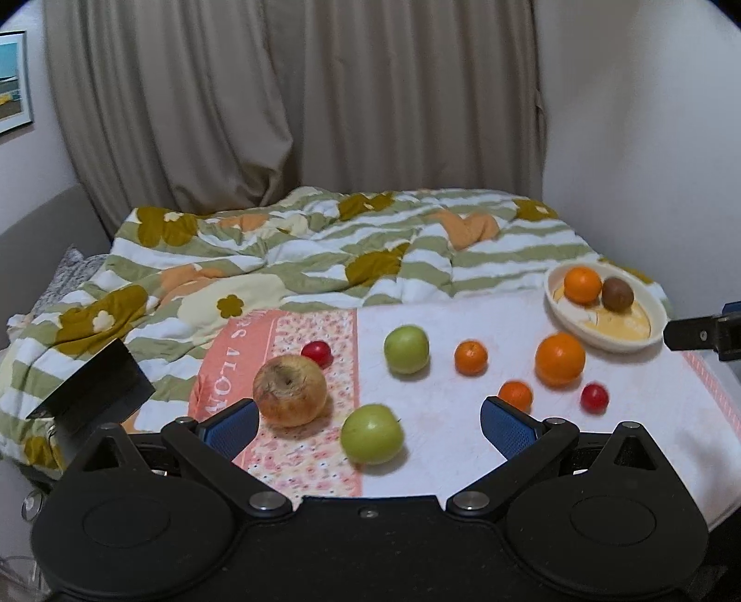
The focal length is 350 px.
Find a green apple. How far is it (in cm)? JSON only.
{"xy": [405, 346], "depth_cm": 35.6}
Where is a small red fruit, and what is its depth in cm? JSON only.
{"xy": [323, 352], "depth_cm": 39.4}
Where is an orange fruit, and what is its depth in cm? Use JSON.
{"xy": [559, 356], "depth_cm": 32.3}
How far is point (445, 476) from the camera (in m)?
0.280
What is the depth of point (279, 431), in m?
0.332
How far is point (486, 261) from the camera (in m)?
0.927
